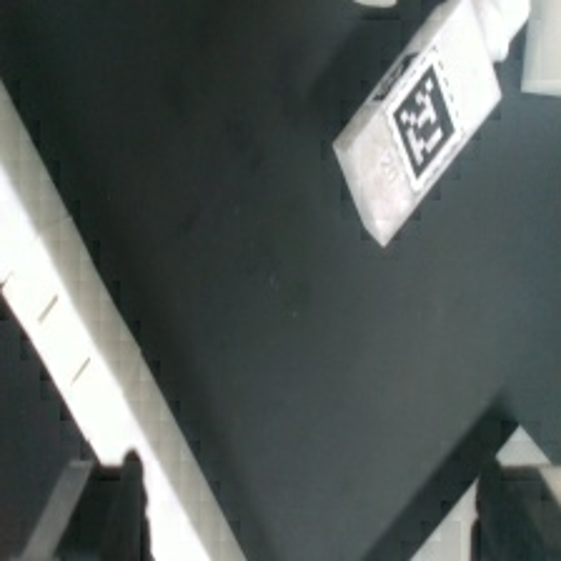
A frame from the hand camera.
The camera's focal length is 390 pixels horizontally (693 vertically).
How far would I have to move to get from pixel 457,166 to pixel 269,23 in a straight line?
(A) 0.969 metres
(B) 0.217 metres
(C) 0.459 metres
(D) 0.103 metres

D

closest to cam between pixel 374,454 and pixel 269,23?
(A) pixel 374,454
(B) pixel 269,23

B

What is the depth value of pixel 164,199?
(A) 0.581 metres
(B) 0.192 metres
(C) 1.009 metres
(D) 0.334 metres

B

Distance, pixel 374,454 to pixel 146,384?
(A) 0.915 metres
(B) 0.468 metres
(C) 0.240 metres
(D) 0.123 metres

D

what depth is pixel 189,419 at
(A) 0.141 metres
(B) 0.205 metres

B

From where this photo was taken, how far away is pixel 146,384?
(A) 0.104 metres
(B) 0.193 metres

B

